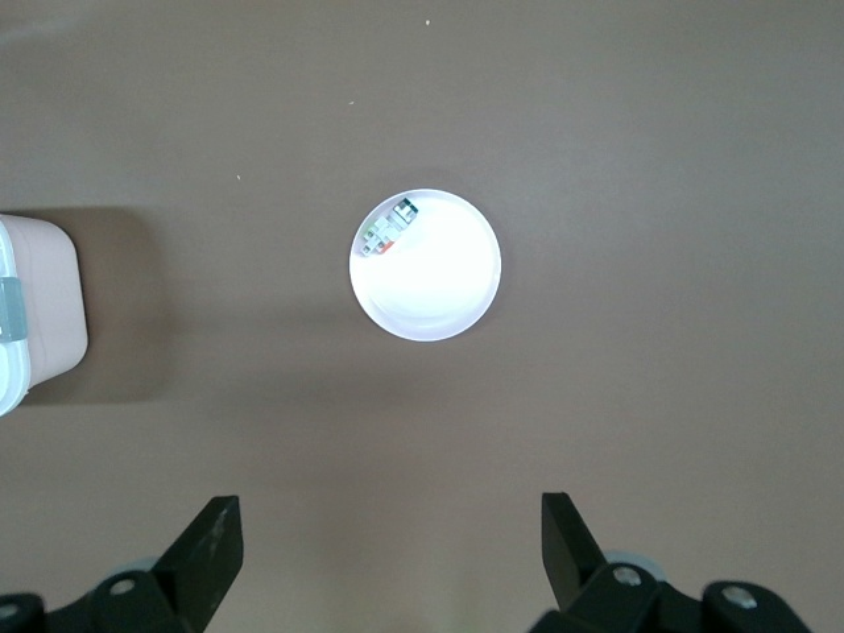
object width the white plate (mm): 185
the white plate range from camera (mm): 640
